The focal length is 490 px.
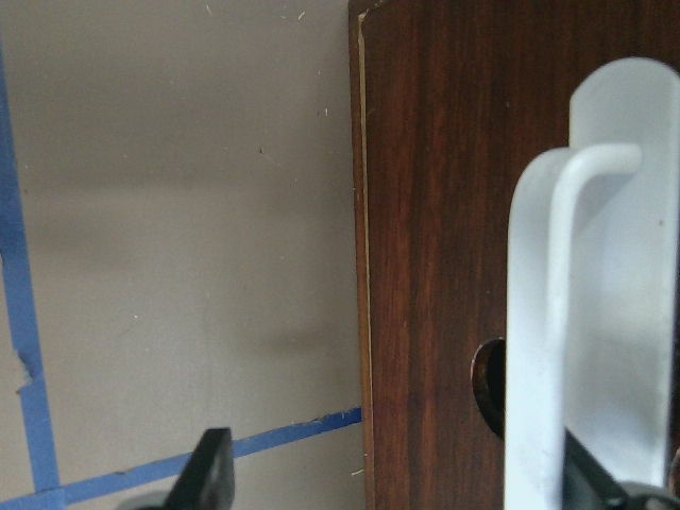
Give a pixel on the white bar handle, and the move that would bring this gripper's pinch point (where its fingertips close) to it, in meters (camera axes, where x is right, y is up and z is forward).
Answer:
(595, 266), offset (0.057, 0.056, -0.025)

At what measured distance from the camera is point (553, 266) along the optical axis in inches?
4.46

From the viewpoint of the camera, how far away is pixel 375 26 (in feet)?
0.78

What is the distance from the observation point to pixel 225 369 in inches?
9.86

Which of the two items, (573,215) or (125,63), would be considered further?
(125,63)

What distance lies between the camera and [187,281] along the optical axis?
23.7cm

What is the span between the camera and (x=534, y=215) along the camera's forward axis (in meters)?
0.12

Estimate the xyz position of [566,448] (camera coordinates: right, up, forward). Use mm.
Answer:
(57, -51, 126)

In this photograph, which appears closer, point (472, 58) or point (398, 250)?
point (472, 58)

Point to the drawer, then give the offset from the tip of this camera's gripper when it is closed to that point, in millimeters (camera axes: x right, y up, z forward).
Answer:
(425,211), offset (24, 78, 56)

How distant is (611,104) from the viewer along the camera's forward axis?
0.416 ft

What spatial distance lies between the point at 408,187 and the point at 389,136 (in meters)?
0.03

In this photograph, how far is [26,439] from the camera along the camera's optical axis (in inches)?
8.35

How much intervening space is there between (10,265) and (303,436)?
0.551 ft

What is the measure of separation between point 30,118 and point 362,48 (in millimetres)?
154

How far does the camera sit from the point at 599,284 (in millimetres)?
134

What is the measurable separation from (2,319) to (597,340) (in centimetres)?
22.3

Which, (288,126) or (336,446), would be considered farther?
(336,446)

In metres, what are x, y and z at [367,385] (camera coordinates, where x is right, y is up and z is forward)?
(0.012, -0.075, 0.278)
